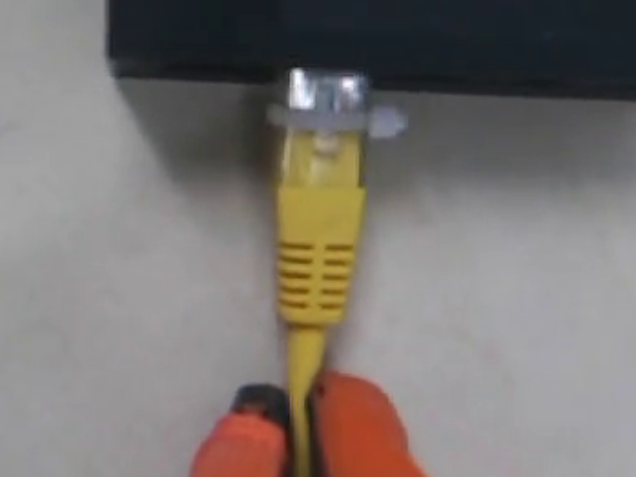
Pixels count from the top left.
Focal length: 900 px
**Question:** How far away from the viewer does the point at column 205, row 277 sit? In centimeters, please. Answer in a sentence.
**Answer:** In camera coordinates, the point at column 205, row 277 has a depth of 12.9 centimeters.

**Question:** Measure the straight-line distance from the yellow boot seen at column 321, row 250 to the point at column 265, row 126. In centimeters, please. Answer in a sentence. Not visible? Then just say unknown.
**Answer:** The point at column 265, row 126 lies at a distance from the yellow boot seen at column 321, row 250 of about 2.5 centimeters.

